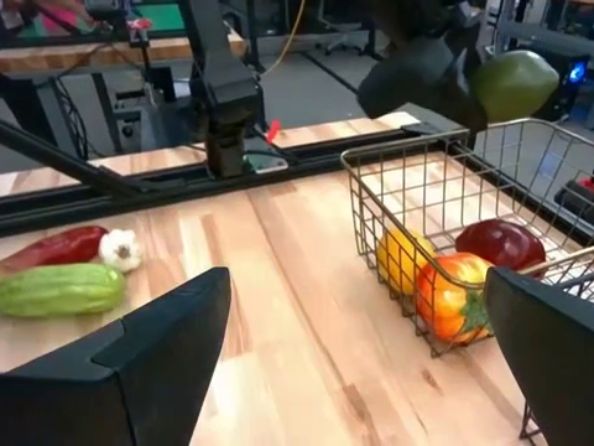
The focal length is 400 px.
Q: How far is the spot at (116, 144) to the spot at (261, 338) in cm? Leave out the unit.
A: 236
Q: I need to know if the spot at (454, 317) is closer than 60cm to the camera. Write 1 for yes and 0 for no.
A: 1
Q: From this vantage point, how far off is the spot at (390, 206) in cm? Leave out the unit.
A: 55
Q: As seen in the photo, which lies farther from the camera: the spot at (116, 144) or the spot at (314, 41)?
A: spot at (314, 41)
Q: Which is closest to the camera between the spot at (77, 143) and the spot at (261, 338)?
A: spot at (261, 338)
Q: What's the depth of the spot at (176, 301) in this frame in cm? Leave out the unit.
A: 8
